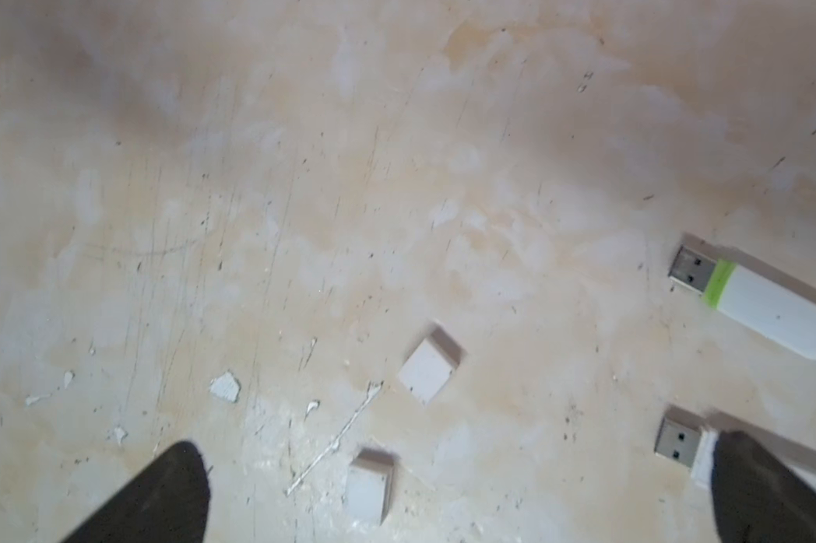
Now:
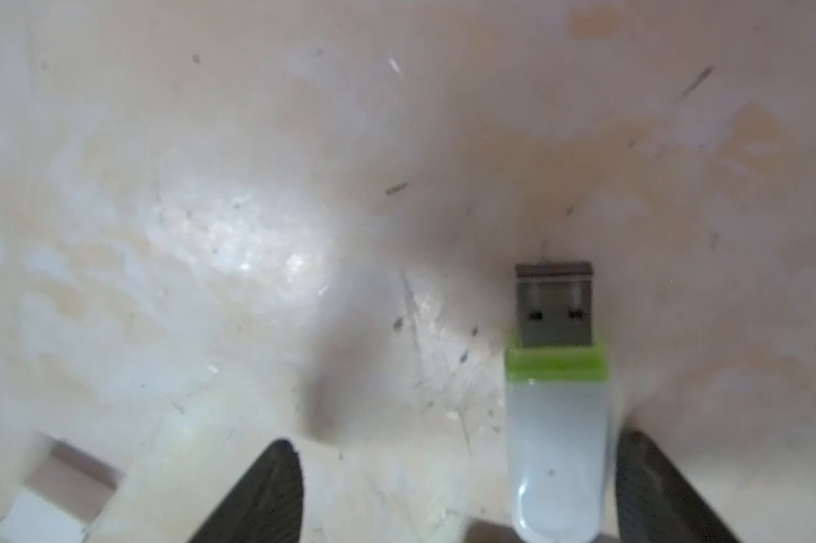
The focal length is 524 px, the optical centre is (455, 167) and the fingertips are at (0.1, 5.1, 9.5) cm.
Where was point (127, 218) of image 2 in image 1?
[521, 201]
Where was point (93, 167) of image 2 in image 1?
[514, 177]
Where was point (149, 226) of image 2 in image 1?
[530, 206]
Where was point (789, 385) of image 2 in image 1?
out of view
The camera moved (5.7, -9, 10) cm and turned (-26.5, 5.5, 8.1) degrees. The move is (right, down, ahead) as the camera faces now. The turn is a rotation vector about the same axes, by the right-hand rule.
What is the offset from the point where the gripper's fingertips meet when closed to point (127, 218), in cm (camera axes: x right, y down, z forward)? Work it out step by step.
In image 1: (521, 201)
Lens distortion: small
Without the rotation = (521, 201) rotated by (26.5, -5.5, -8.1) degrees = (459, -59)
Disparity in x = 459 − 127 = 332 px
Pixels from centre = 459 − 455 = 4 px
Depth = (focal length × move right − pixels from centre × move ahead) ÷ disparity = (524 × 5.7 − 4 × 10) ÷ 332 = (2986.8 − 40) ÷ 332 = 2946.8 ÷ 332 = 8.9 cm
Right of the camera = (x − centre x) × depth ÷ focal length = (127 − 455) × 8.9 ÷ 524 = -5.6 cm
Down from the camera = (y − centre y) × depth ÷ focal length = (218 − 167) × 8.9 ÷ 524 = 0.9 cm
Offset = (right, down, depth) − fingertips = (-5.6, 0.9, 8.9) − (0.1, 5.1, 9.5) = (-5.7, -4.2, -0.6) cm
Between the fingers? no
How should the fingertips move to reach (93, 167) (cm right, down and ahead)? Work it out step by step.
In image 1: (514, 177)
Lens distortion: small
Without the rotation = (514, 177) rotated by (26.5, -5.5, -8.1) degrees = (449, -86)
Disparity in x = 449 − 93 = 356 px
Pixels from centre = 449 − 455 = -6 px
Depth = (focal length × move right − pixels from centre × move ahead) ÷ disparity = (524 × 5.7 − (-6) × 10) ÷ 356 = (2986.8 − (-60)) ÷ 356 = 3046.8 ÷ 356 = 8.6 cm
Right of the camera = (x − centre x) × depth ÷ focal length = (93 − 455) × 8.6 ÷ 524 = -5.9 cm
Down from the camera = (y − centre y) × depth ÷ focal length = (167 − 167) × 8.6 ÷ 524 = 0.0 cm
Offset = (right, down, depth) − fingertips = (-5.9, 0.0, 8.6) − (0.1, 5.1, 9.5) = (-6.0, -5.1, -0.9) cm
Between the fingers? no
